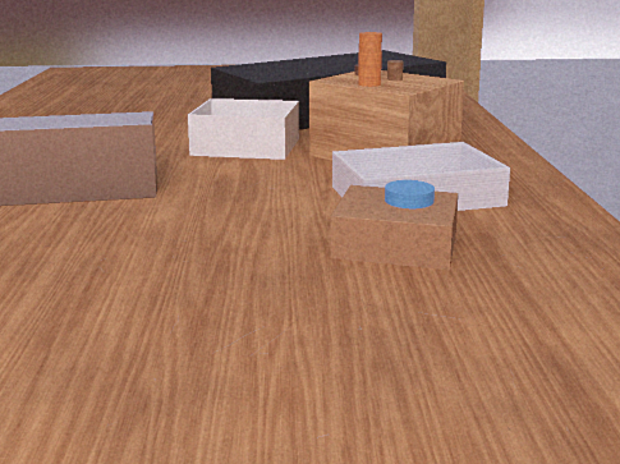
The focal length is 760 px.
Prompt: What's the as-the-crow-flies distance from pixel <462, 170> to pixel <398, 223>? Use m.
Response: 0.19 m

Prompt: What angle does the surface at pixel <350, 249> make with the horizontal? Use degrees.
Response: 90°

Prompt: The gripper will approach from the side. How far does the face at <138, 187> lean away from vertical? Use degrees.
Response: 0°

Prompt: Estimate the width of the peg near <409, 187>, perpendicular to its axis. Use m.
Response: 0.03 m

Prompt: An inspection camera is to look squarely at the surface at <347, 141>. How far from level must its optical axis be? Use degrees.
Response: 0°

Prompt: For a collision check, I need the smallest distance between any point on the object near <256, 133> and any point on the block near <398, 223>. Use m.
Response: 0.17 m

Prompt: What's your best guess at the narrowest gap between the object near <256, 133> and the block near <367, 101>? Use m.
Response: 0.02 m

